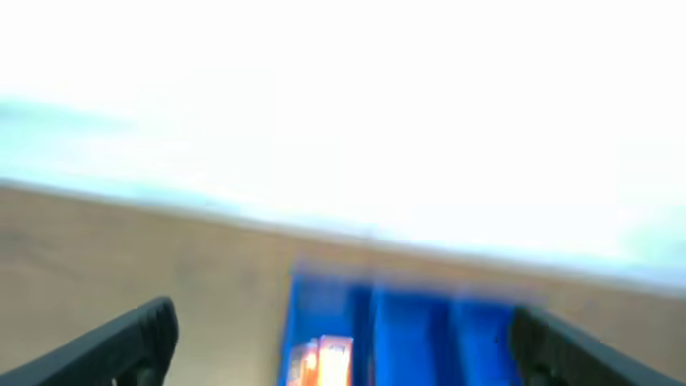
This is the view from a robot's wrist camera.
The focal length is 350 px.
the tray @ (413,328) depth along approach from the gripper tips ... 282 millimetres
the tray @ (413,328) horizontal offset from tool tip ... 90 millimetres right
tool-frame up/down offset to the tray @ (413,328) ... 308 millimetres down
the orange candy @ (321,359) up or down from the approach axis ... Down
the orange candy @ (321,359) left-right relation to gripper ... Left
